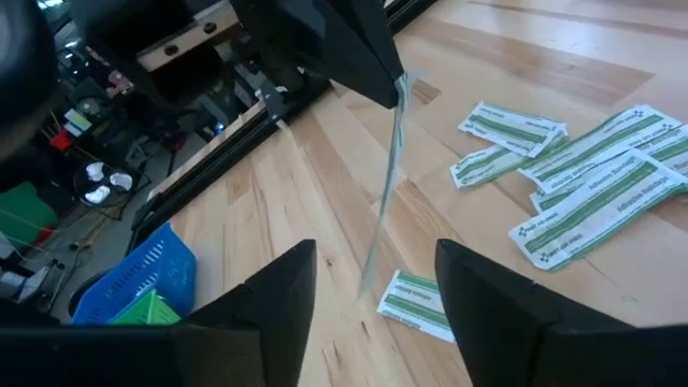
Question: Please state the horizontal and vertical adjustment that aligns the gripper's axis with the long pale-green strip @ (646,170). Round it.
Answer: Shift 16 centimeters right and 0 centimeters up.

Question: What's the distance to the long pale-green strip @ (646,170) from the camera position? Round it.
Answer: Its depth is about 19 centimeters.

